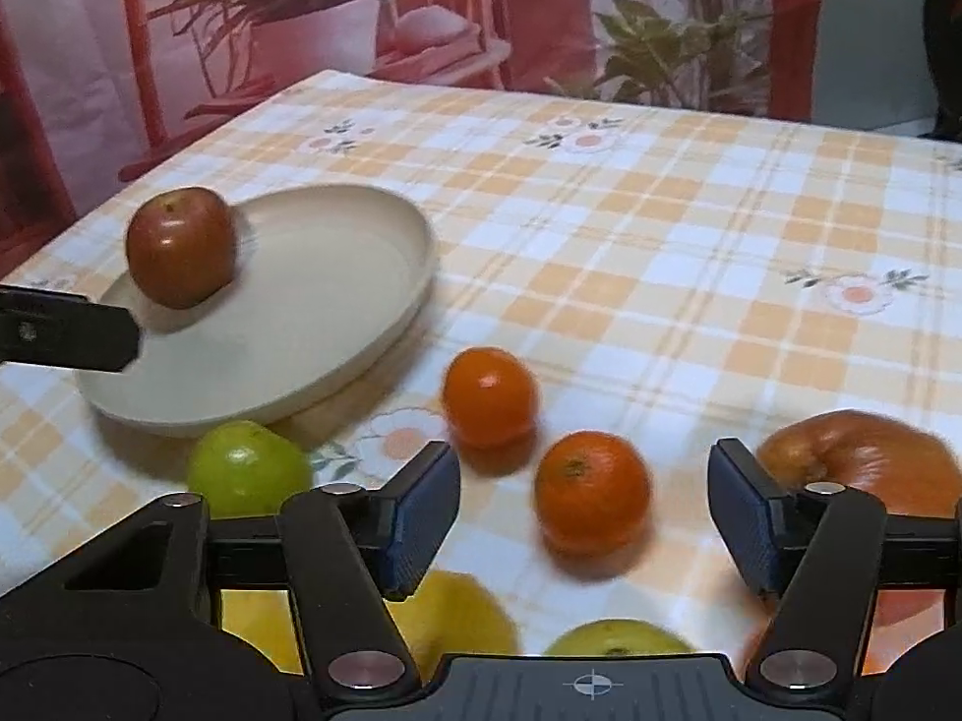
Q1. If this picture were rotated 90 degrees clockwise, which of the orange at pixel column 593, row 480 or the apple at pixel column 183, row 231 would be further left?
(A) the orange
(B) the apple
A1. A

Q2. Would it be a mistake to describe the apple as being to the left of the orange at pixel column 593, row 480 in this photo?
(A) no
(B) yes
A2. A

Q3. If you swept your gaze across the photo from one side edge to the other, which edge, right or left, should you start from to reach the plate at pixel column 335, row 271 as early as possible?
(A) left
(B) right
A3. A

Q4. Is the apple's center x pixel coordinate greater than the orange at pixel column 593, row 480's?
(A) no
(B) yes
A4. A

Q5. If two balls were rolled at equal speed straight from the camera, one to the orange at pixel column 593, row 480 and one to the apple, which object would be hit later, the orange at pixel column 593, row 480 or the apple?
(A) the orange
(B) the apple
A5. B

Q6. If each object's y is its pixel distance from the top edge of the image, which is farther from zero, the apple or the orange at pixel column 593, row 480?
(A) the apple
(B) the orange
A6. B

